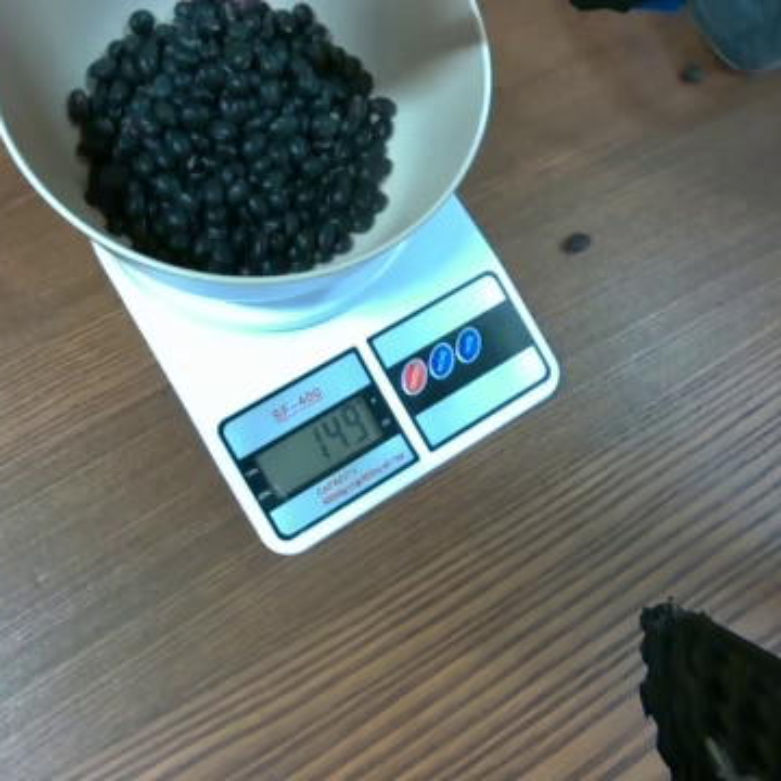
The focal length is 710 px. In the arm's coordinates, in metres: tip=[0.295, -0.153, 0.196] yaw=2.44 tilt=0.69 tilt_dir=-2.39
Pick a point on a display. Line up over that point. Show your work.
Display: at (341, 434)
Where the gripper would land: (278, 583)
Error right in the image ≈ 0.024 m
Error up in the image ≈ 0.061 m
Image right, in the arm's axes = (cos(yaw), sin(yaw)) = (cos(2.44), sin(2.44)) = (-0.764, 0.645)
Image up, in the arm's axes = (-sin(yaw), cos(yaw)) = (-0.645, -0.764)
Move = error right × image right + error up × image up = 0.024 × (-0.764, 0.645) + 0.061 × (-0.645, -0.764) = (-0.058, -0.031) m
New position = tip + move = (0.295, -0.153) + (-0.058, -0.031) = (0.237, -0.184) m
Length of the move = √((-0.058)² + (-0.031)²) = 0.066 m
Lined up to begin with (within 0.02 m)? 0.066 ≥ 0.02, so no
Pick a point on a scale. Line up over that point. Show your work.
Scale: at (341, 387)
Where the gripper would land: (278, 583)
Error right in the image ≈ 0.024 m
Error up in the image ≈ 0.080 m
Image right, in the arm's axes = (cos(yaw), sin(yaw)) = (cos(2.44), sin(2.44)) = (-0.764, 0.645)
Image up, in the arm's axes = (-sin(yaw), cos(yaw)) = (-0.645, -0.764)
Move = error right × image right + error up × image up = 0.024 × (-0.764, 0.645) + 0.080 × (-0.645, -0.764) = (-0.070, -0.046) m
New position = tip + move = (0.295, -0.153) + (-0.070, -0.046) = (0.225, -0.199) m
Length of the move = √((-0.070)² + (-0.046)²) = 0.084 m
Lined up to begin with (within 0.02 m)? 0.084 ≥ 0.02, so no
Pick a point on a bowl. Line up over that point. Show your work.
Bowl: at (413, 40)
Where the gripper would land: (278, 583)
Error right in the image ≈ 0.045 m
Error up in the image ≈ 0.211 m
Image right, in the arm's axes = (cos(yaw), sin(yaw)) = (cos(2.44), sin(2.44)) = (-0.764, 0.645)
Image up, in the arm's axes = (-sin(yaw), cos(yaw)) = (-0.645, -0.764)
Move = error right × image right + error up × image up = 0.045 × (-0.764, 0.645) + 0.211 × (-0.645, -0.764) = (-0.170, -0.132) m
New position = tip + move = (0.295, -0.153) + (-0.170, -0.132) = (0.125, -0.285) m
Length of the move = √((-0.170)² + (-0.132)²) = 0.215 m
Lined up to begin with (within 0.02 m)? 0.215 ≥ 0.02, so no
